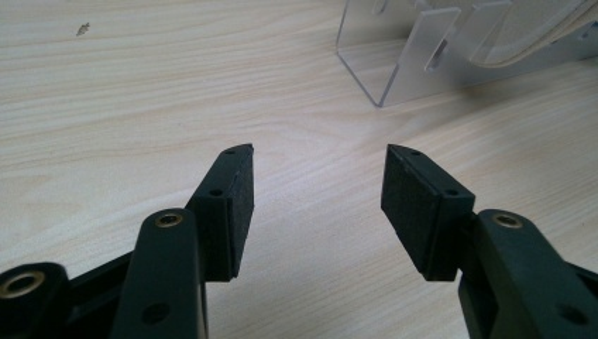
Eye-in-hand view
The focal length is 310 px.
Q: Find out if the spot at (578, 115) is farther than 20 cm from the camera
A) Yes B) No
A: A
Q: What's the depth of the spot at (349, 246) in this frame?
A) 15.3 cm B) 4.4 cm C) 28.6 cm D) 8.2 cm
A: A
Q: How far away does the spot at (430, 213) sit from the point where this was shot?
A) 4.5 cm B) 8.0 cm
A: B
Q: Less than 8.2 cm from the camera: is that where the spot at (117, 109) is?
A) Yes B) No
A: B
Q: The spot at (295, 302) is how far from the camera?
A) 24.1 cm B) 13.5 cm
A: B
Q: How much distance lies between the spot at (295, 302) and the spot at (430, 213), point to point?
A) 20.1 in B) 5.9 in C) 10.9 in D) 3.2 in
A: D
